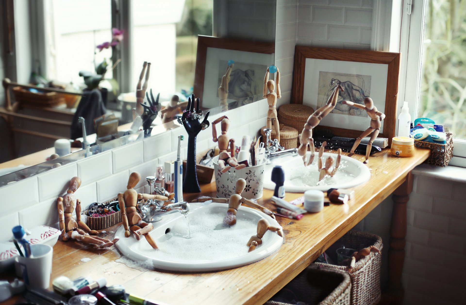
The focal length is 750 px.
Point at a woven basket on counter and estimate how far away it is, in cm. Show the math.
Location: (438, 151)
Edges: (414, 144), (452, 152)
Size in the image = sqrt((452 - 414)^2 + (152 - 144)^2) = 39 px
Actual size ≈ 16.7 cm
Distance from the camera = focal length * actual size / size in the image = 750 * 16.7 / 39 = 321.2 cm
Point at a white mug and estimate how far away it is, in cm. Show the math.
Location: (36, 266)
Edges: (29, 287), (42, 243)
Size in the image = sqrt((42 - 29)^2 + (287 - 243)^2) = 46 px
Actual size ≈ 12.2 cm
Distance from the camera = focal length * actual size / size in the image = 750 * 12.2 / 46 = 198.9 cm
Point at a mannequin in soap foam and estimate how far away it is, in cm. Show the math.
Location: (236, 203)
Edges: (193, 200), (274, 215)
Size in the image = sqrt((274 - 193)^2 + (215 - 200)^2) = 82 px
Actual size ≈ 26.9 cm
Distance from the camera = focal length * actual size / size in the image = 750 * 26.9 / 82 = 246.0 cm
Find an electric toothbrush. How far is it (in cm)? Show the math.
Location: (179, 173)
Edges: (178, 201), (180, 135)
Size in the image = sqrt((180 - 178)^2 + (201 - 135)^2) = 66 px
Actual size ≈ 22.2 cm
Distance from the camera = focal length * actual size / size in the image = 750 * 22.2 / 66 = 252.3 cm
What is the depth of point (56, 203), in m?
2.308
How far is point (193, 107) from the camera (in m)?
2.640
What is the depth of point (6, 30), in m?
1.997
